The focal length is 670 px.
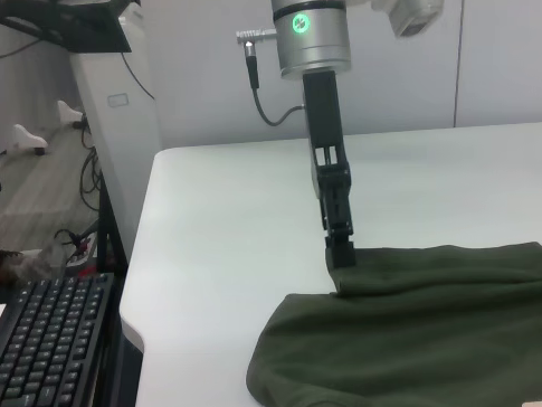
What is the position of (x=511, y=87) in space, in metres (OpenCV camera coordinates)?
(0.313, -0.151, 0.880)

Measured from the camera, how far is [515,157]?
785mm

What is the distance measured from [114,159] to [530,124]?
1.145 meters

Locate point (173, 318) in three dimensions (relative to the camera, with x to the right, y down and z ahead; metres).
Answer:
(-0.073, 0.086, 0.508)

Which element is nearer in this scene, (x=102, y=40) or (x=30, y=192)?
(x=102, y=40)

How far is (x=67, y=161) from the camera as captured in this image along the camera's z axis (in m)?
3.143

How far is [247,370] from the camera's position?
445 millimetres

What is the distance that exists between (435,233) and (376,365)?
21.7 cm

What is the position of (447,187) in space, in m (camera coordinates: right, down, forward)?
(0.188, -0.017, 0.714)

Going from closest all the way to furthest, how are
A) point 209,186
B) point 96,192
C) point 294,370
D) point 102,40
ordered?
1. point 294,370
2. point 209,186
3. point 102,40
4. point 96,192

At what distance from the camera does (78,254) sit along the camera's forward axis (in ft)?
6.704

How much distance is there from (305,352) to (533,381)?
14.5cm

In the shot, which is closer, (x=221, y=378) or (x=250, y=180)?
(x=221, y=378)

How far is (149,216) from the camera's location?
682 mm

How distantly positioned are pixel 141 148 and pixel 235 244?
3.903 ft

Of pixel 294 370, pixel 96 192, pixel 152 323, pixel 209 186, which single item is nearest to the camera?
pixel 294 370

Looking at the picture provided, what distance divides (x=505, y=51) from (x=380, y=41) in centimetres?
16.2

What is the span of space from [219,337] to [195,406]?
73 millimetres

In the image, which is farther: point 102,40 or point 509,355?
point 102,40

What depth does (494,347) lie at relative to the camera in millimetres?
448

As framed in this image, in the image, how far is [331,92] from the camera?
1.579ft

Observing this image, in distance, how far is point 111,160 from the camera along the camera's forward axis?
176.5cm

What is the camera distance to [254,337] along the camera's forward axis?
0.479m
